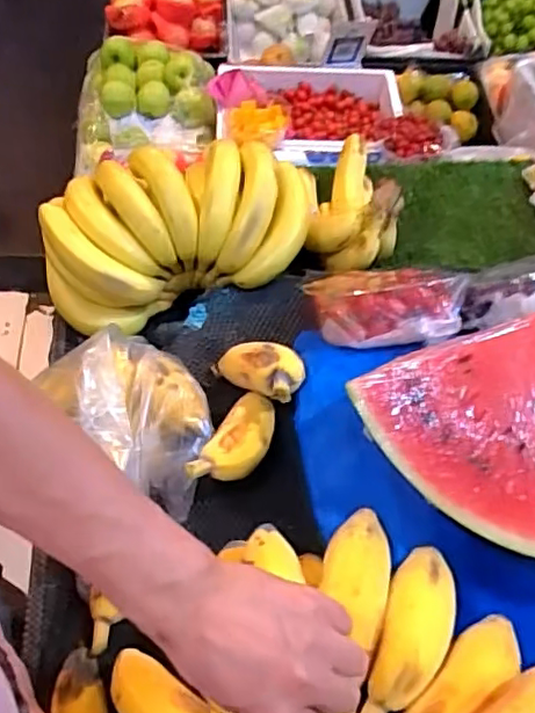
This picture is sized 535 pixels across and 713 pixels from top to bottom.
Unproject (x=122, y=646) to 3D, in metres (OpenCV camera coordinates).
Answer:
(-0.125, 0.248, 0.542)

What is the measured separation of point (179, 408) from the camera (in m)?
0.57

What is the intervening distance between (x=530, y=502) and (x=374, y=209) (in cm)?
36.0

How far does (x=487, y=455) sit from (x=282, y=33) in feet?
6.52

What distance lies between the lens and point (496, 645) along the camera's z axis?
429 millimetres

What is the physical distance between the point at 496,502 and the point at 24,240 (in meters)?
1.69

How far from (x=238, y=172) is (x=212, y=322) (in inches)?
6.21

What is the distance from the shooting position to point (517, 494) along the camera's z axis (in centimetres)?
43.4

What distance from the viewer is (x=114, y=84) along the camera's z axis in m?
1.65

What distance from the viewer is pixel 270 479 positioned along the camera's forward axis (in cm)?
60.0

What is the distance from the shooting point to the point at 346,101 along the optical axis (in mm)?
1640

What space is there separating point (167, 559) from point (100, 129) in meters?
1.42

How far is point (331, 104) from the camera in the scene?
5.340ft

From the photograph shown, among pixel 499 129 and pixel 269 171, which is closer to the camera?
pixel 269 171

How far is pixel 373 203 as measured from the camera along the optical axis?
27.22 inches

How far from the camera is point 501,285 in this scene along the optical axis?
57.9 cm

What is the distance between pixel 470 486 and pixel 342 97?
4.583 ft

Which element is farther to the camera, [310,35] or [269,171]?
[310,35]

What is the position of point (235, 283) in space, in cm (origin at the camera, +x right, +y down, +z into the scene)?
(-3.7, -7.8, 70.6)

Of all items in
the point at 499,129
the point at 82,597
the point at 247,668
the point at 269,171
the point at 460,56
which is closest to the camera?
the point at 247,668

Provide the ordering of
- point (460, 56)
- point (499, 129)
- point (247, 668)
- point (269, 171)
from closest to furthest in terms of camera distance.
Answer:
point (247, 668)
point (269, 171)
point (499, 129)
point (460, 56)

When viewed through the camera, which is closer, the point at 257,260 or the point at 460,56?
the point at 257,260

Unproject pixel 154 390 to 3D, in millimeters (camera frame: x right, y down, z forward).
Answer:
(-104, 31, 588)
